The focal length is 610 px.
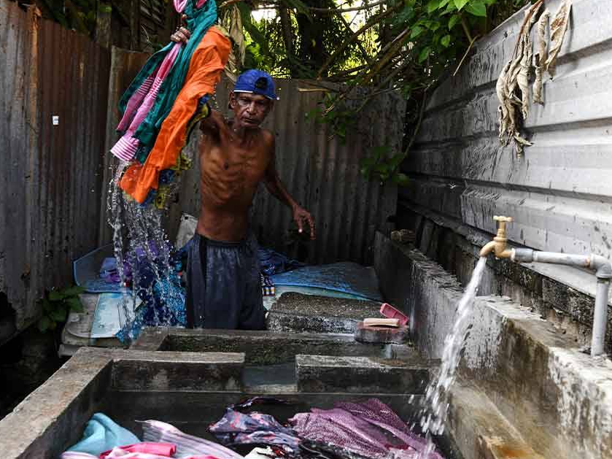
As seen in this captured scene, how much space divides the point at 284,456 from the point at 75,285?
3.36 meters

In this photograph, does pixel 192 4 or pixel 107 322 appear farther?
pixel 107 322

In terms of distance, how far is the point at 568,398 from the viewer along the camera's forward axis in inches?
81.9

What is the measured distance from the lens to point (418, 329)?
14.4 feet

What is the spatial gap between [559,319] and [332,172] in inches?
167

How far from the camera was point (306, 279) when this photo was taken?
5.99 metres

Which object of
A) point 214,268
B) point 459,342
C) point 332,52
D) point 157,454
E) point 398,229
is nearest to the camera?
point 157,454

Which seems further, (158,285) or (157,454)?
(158,285)

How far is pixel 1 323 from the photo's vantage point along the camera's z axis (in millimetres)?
4347

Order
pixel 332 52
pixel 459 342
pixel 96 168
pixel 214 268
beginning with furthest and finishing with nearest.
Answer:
pixel 332 52 > pixel 96 168 > pixel 214 268 > pixel 459 342

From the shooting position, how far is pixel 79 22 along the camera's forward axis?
6.06m

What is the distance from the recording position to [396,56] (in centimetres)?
613

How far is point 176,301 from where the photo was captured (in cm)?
521

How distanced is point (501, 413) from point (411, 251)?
103 inches

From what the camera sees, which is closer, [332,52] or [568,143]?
[568,143]

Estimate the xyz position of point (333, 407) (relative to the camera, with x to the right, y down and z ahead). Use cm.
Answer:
(15, 95, 325)

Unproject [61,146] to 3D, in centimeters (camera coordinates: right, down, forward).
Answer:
(-204, -70, 510)

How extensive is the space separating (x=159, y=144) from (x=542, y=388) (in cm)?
277

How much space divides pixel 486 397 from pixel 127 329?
3.23 metres

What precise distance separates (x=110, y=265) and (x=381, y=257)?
2714 mm

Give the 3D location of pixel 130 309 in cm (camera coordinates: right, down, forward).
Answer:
(-152, 69, 528)

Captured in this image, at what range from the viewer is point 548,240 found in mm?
2814

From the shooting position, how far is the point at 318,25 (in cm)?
841
